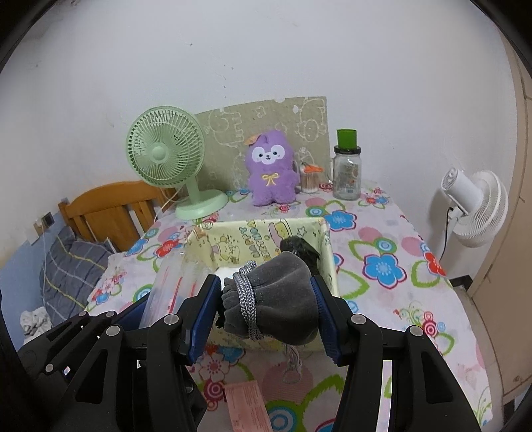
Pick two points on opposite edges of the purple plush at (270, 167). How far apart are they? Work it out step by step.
True size ≈ 12.3 cm
Opposite edges: (248, 170), (292, 165)
Apparent size = √((292 − 248)² + (170 − 165)²) = 44 px
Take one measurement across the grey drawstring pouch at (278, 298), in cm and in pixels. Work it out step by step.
True size ≈ 4.8 cm
Opposite edges: (222, 302), (315, 296)
Apparent size = √((315 − 222)² + (302 − 296)²) = 93 px
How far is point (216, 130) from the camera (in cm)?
59.4
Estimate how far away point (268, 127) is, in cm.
57.4
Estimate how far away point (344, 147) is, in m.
0.46
